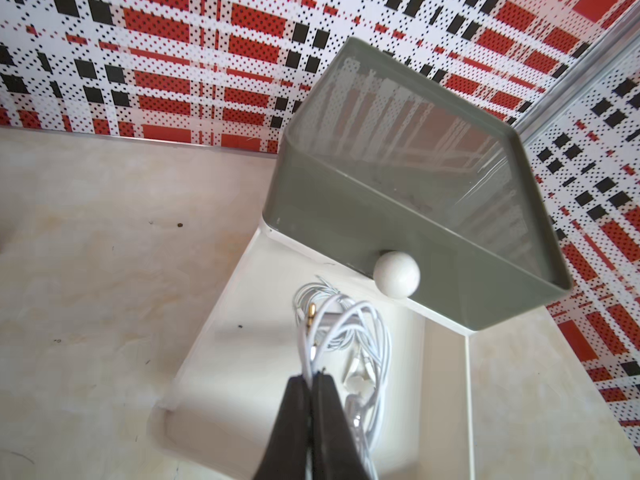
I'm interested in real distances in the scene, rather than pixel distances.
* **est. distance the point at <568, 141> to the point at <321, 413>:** 0.70 m.
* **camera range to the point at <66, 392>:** 0.22 m.
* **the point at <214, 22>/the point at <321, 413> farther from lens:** The point at <214, 22>.
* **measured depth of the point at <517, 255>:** 0.18 m.
